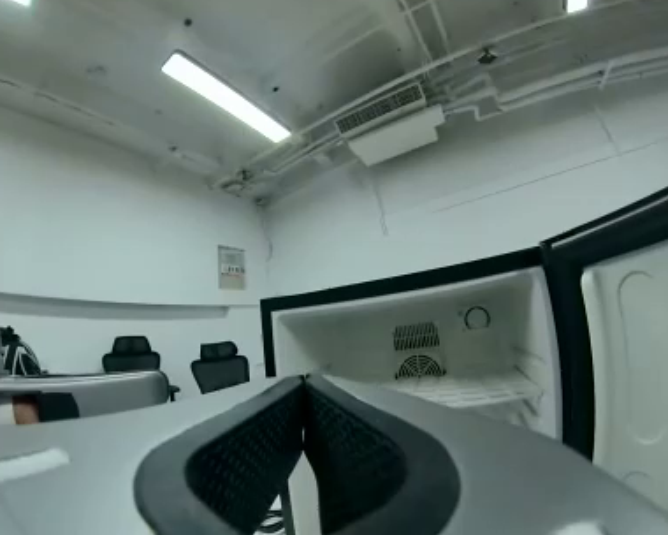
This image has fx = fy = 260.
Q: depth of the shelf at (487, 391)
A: Roughly 339 millimetres
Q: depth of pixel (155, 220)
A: Roughly 2414 millimetres
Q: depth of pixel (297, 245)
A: Roughly 3515 millimetres
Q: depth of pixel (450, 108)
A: Roughly 2151 millimetres
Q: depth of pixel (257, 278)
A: Roughly 3542 millimetres
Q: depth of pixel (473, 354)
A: Roughly 463 millimetres
